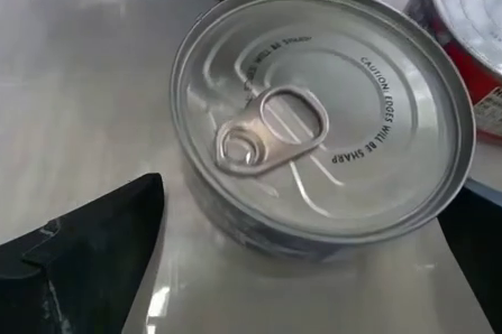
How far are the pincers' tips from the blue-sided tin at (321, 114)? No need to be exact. approximately 0.03 m
